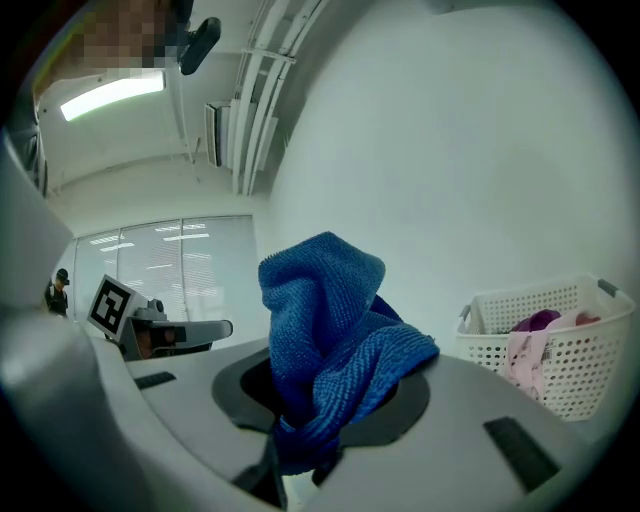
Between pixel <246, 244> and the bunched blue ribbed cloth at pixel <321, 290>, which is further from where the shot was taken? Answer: Pixel <246, 244>, by depth.
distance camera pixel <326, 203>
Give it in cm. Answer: The camera is 92.4 cm from pixel <326, 203>.
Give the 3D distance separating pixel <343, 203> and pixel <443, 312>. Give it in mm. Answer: approx 673 mm
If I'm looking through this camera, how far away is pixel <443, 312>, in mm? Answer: Approximately 408 mm.
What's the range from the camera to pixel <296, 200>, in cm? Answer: The depth is 133.0 cm.
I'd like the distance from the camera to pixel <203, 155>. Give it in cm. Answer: I'd say 190.0 cm.
